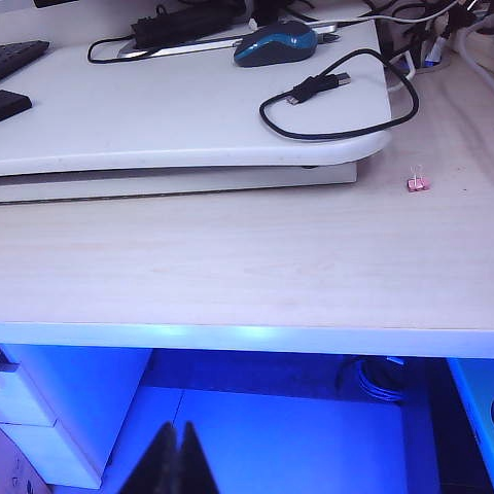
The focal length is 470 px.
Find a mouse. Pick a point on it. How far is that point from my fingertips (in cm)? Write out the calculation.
Where the fingertips would meet: at (181, 427), depth ≈ 9.6 cm
Mouse: at (284, 41), depth ≈ 51.3 cm
Ahead = object depth - fingertip depth = 51.3 - 9.6 = 41.7 cm
Right of the fingertips ≈ 7.4 cm
Down from the fingertips ≈ -26.0 cm
Distance = sqrt(ahead^2 + right^2 + down^2) = sqrt(41.7^2 + 7.4^2 + (-26.0)^2) = 49.7 cm
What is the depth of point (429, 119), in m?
0.48
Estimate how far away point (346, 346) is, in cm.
29.7
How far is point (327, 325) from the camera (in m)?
0.29
